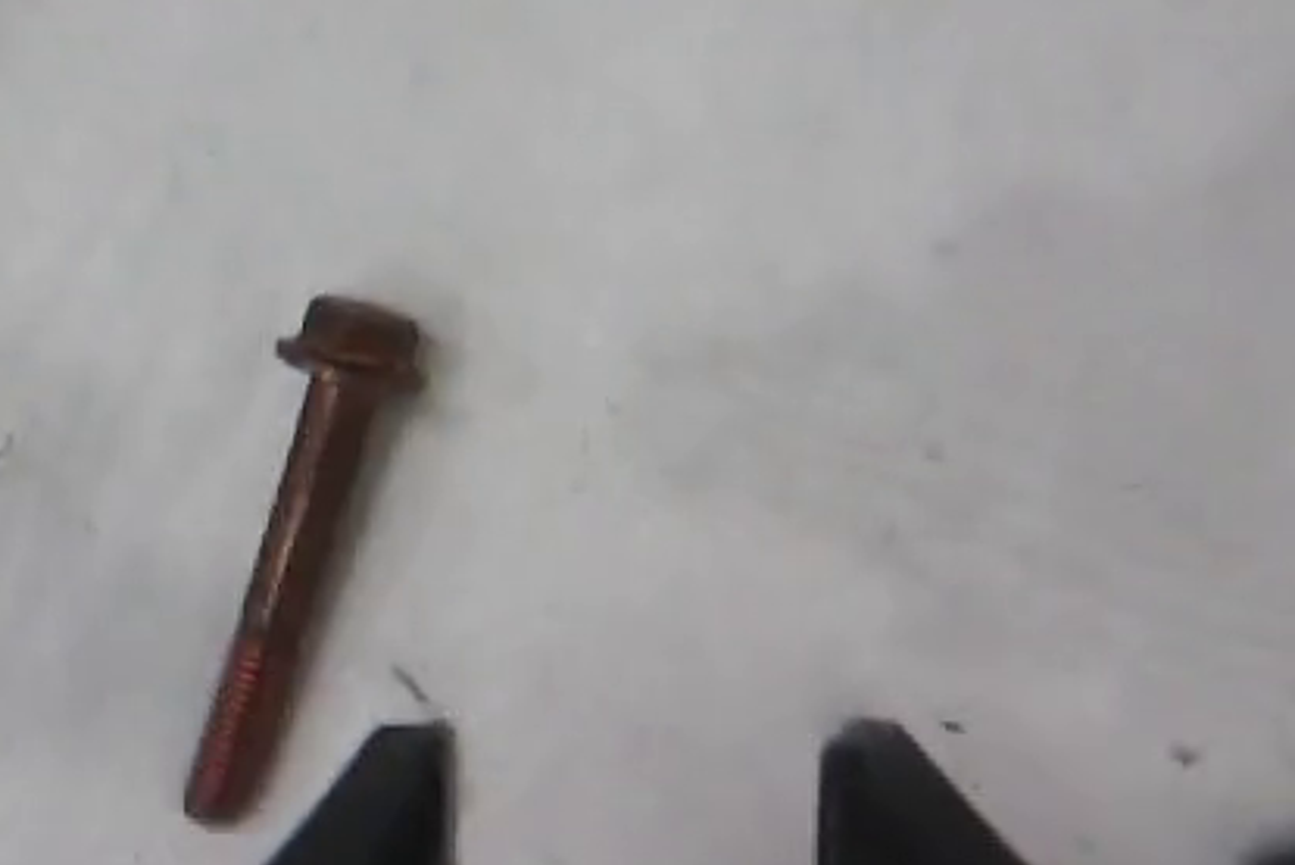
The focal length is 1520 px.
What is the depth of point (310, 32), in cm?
19.4
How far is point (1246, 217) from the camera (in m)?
0.181
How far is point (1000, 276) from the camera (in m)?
0.185
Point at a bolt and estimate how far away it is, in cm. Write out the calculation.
Position in the image: (316, 548)
Opposite edges: (261, 790), (361, 301)
Apparent size = sqrt((361 - 261)**2 + (790 - 301)**2) = 499 px
True size ~ 6.5 cm
Distance = focal length * true size / apparent size = 1520 * 6.5 / 499 = 19.8 cm
